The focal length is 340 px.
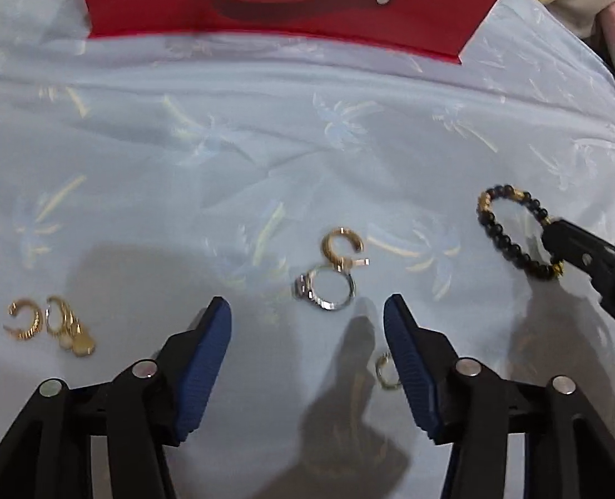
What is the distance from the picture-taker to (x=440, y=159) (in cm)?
19.0

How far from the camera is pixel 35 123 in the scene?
141 millimetres

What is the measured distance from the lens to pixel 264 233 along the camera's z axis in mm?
146

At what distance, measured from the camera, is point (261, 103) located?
0.179 meters

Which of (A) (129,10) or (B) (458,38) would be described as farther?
(B) (458,38)

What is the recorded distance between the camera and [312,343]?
12.9 centimetres

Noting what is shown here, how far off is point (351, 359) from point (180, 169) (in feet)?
0.372

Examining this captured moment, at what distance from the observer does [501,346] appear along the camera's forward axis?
5.58 inches

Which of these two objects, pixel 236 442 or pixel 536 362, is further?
pixel 536 362

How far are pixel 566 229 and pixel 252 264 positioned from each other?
0.522 feet

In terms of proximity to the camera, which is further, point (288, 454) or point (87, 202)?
point (87, 202)

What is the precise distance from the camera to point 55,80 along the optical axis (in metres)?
0.156

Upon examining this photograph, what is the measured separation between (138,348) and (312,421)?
0.070 meters

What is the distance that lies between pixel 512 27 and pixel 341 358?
485 millimetres

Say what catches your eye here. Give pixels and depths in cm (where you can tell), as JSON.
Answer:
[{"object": "pale blue sheet", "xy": [195, 141], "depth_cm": 15.9}, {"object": "gold hoop", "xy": [341, 244]}, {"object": "silver ring", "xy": [327, 288]}, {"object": "small gold ring", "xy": [384, 372]}]

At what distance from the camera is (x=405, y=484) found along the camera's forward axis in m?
0.108

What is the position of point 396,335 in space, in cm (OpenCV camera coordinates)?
(2.9, 2.9, 10.7)

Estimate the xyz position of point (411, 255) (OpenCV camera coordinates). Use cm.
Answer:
(4.8, 0.4, 15.5)
